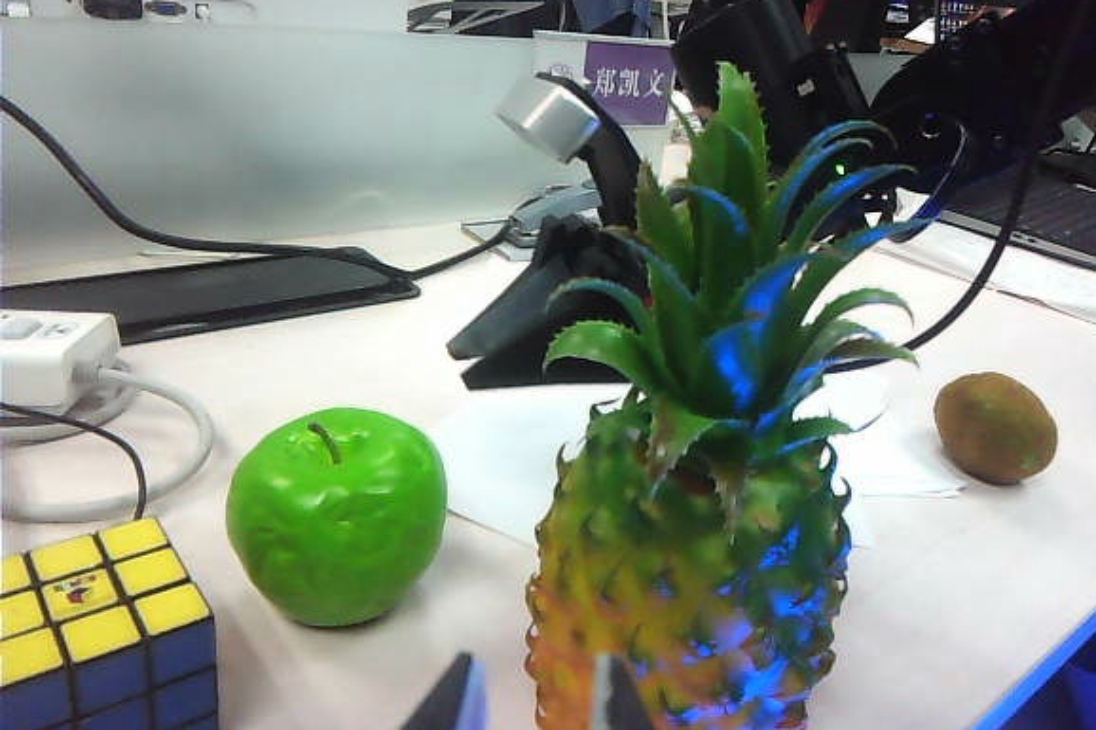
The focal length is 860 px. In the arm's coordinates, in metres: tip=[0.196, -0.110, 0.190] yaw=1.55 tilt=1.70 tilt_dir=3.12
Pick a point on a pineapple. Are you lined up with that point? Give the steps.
Pineapple: pixel (694, 596)
Spot straight below the gripper: below the picture
Offset right in the picture ~ 0.034 m
Offset up in the picture ~ 0.121 m
Picture right, in the arm's axes = (cos(yaw), sin(yaw)) = (cos(1.55), sin(1.55)) = (0.021, 1.000)
Picture up, in the arm's axes = (-sin(yaw), cos(yaw)) = (-1.000, 0.021)
Move = offset right * picture right + offset up * picture up = 0.034 * (0.021, 1.000) + 0.121 * (-1.000, 0.021) = (-0.120, 0.037) m
Target = tip + move = (0.196, -0.110) + (-0.120, 0.037) = (0.076, -0.073) m
Distance to move = sqrt((-0.120)**2 + 0.037**2) = 0.126 m
Lined up (within 0.02 m)? 0.126 >= 0.02, so no
